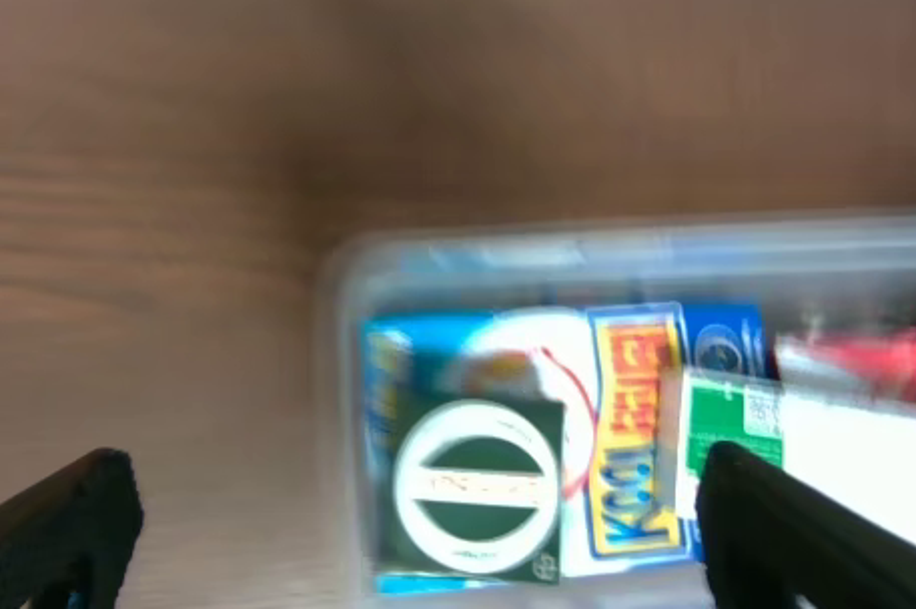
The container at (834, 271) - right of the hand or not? Yes
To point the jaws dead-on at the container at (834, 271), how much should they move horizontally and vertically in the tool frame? Right by 218 mm, down by 80 mm
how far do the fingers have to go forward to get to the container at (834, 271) 216 mm
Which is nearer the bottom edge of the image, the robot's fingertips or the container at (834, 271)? The robot's fingertips
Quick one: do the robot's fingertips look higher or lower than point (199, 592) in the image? Higher
